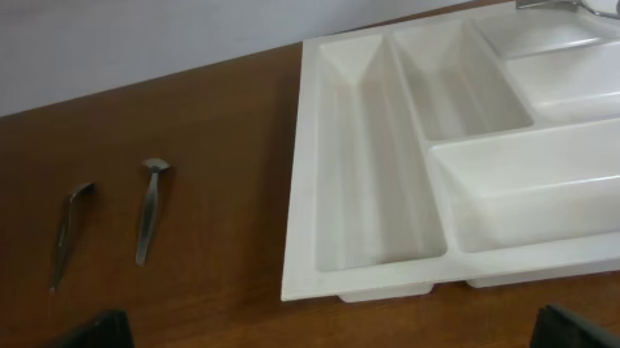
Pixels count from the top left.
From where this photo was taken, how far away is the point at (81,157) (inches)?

18.9 inches

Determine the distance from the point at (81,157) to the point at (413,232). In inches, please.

14.8 inches

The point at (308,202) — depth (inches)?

10.4 inches

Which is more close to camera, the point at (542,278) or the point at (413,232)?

the point at (542,278)

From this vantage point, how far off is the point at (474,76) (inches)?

15.8 inches

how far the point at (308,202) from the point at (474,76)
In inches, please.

9.4 inches

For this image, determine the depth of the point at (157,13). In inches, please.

21.7 inches

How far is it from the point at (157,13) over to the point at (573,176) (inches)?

19.9 inches

